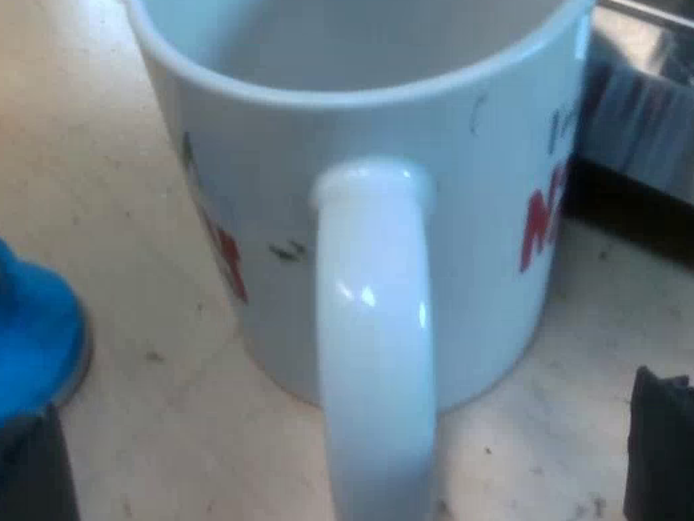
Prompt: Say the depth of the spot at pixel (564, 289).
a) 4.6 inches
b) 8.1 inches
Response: b) 8.1 inches

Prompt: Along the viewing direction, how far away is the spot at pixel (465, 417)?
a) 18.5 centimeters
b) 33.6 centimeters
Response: a) 18.5 centimeters

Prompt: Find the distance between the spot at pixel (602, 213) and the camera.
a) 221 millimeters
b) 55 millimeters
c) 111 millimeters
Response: a) 221 millimeters

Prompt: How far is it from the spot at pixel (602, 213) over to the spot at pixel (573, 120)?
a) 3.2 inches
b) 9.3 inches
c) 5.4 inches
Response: a) 3.2 inches

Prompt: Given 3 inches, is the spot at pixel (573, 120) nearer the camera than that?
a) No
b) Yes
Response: a) No

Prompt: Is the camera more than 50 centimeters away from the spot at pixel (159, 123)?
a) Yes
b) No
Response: b) No

